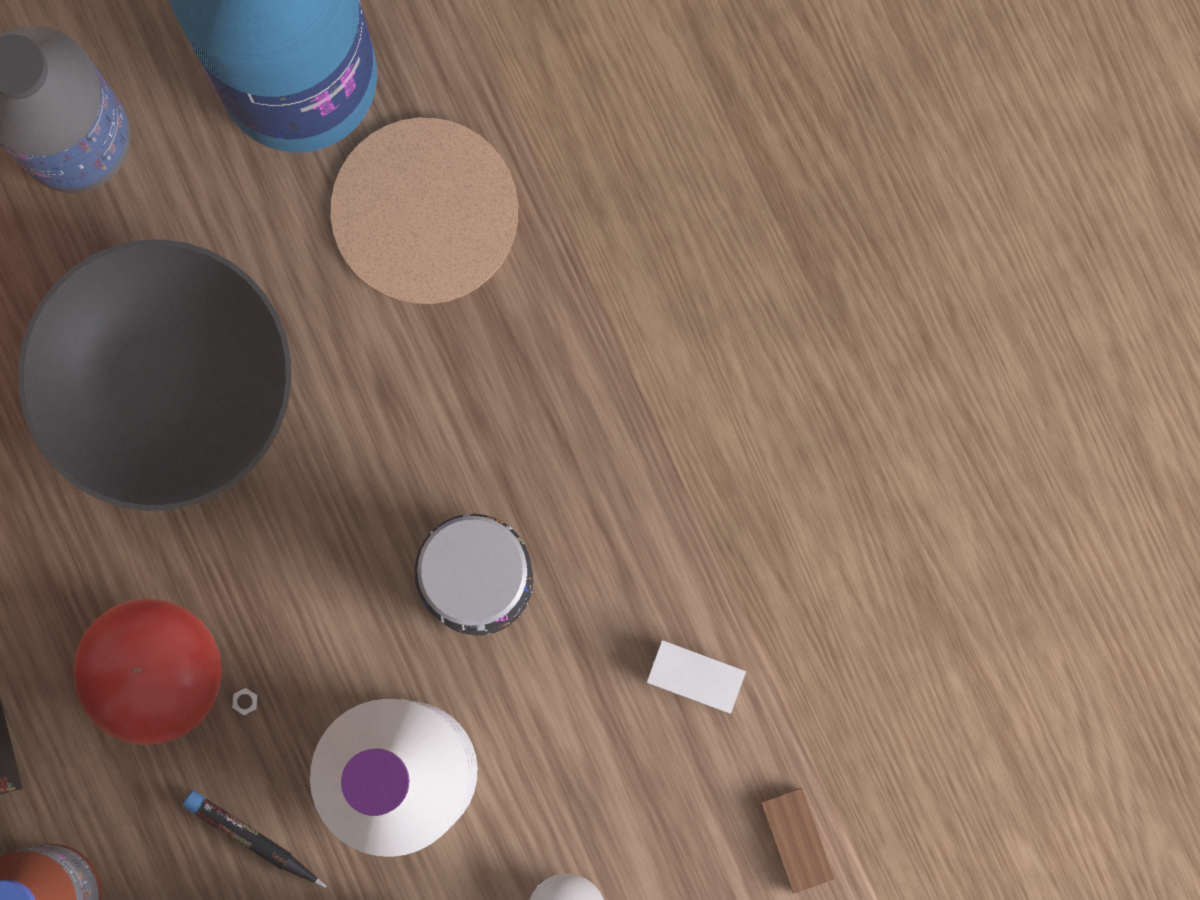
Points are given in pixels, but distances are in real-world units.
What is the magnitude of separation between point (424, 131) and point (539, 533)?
231 millimetres

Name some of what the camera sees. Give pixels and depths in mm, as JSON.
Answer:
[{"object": "pen", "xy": [247, 836], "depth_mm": 1672}, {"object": "block", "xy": [797, 840], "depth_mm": 1673}]

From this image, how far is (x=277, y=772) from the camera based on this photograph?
1.685m

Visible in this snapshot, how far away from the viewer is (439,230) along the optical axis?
1.708 meters

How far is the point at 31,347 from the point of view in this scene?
1.665 metres

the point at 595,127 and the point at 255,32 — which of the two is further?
the point at 595,127

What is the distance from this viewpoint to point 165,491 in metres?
1.672

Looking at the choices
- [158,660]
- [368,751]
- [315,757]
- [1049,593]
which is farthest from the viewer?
[1049,593]

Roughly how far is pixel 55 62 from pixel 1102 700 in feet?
3.744

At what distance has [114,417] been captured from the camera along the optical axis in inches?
66.79

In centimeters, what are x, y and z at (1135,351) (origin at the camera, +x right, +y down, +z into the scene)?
(41.8, -7.7, 242.5)

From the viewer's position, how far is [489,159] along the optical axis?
1712 mm

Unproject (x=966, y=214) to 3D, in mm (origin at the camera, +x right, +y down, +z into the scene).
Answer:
(287, -185, 2432)

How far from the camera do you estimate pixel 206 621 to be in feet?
5.551

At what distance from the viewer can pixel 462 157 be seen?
1712 millimetres

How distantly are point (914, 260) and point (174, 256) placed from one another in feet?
2.925

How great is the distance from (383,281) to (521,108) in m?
0.753

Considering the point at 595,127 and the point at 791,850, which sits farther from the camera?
the point at 595,127
